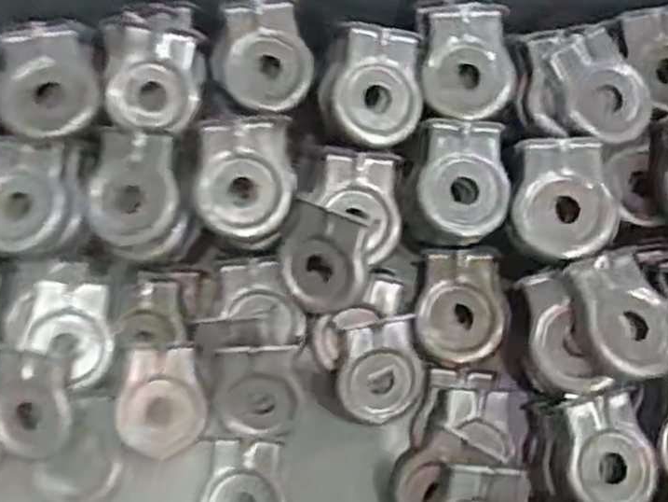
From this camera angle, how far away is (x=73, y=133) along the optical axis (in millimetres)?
756

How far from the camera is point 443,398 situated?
2.546ft

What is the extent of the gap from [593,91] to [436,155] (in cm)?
18.5

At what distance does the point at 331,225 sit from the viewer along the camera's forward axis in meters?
0.737

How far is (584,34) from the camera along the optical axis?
29.65 inches

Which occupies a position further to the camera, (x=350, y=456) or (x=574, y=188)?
(x=350, y=456)

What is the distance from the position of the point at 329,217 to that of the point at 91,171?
0.263 metres

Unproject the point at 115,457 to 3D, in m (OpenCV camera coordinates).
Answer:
(-0.234, 0.220, 0.781)

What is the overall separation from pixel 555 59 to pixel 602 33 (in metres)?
0.058

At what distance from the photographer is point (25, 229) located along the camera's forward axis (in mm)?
738

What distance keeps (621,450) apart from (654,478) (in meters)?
0.038

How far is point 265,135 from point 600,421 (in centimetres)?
43.7

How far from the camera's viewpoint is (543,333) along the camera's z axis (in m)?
0.718

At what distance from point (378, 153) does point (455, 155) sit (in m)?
0.080

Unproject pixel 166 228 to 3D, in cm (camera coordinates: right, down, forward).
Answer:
(-17.1, -2.3, 74.6)

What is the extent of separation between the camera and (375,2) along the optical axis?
0.941m

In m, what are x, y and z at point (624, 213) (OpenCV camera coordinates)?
(0.298, -0.039, 0.744)

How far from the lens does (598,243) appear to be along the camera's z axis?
70.8cm

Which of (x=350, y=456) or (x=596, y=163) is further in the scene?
(x=350, y=456)

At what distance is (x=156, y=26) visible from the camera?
78.7 cm
